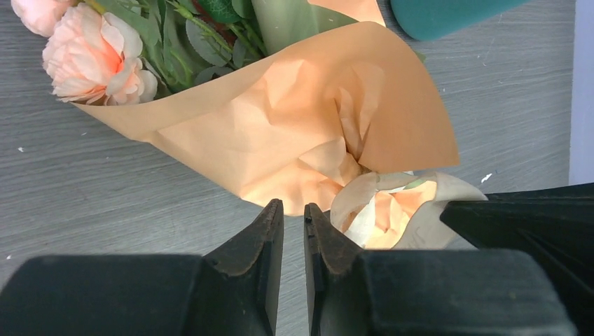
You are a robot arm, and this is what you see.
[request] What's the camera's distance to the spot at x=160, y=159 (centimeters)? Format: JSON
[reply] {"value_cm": 23.9}
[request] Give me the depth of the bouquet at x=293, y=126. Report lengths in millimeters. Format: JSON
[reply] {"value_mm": 209}
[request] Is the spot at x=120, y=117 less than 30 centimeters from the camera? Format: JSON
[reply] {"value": true}
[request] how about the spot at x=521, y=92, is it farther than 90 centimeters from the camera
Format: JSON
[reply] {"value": false}
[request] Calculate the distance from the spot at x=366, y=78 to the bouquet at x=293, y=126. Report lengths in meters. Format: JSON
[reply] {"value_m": 0.057}
